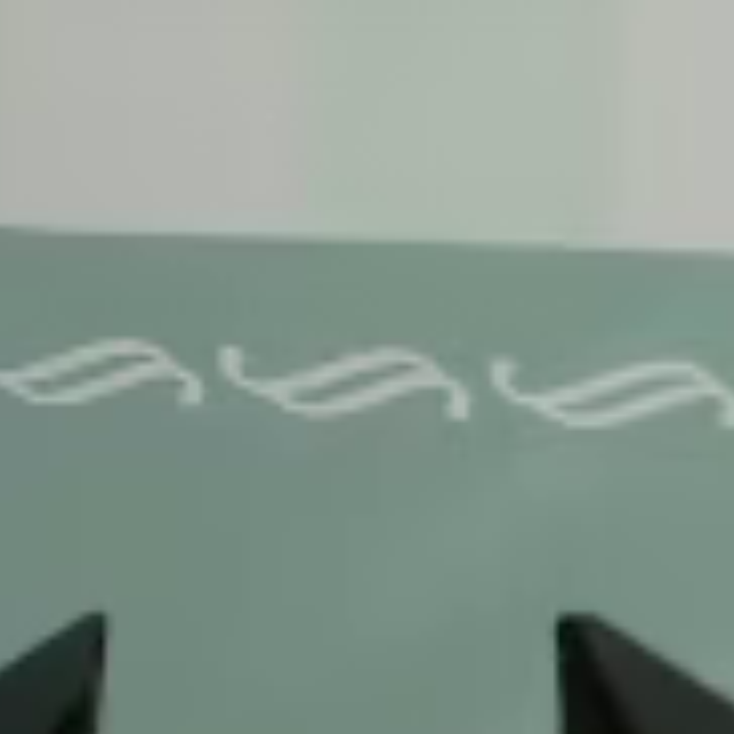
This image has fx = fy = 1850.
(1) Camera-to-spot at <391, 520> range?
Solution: Looks like 10.3 inches.
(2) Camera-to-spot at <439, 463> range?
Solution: Looks like 10.2 inches.
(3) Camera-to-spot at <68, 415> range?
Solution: Looks like 10.3 inches.
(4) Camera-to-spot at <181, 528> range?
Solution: Looks like 10.4 inches.
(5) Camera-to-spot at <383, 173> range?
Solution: Looks like 9.8 inches.
